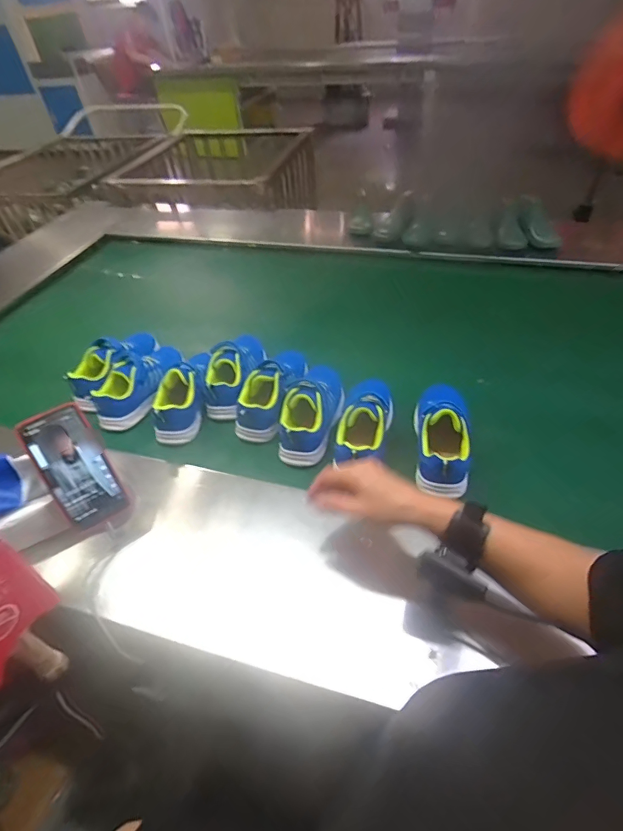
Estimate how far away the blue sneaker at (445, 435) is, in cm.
67.1
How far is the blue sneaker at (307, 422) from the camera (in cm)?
73.4
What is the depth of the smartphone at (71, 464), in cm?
57.2
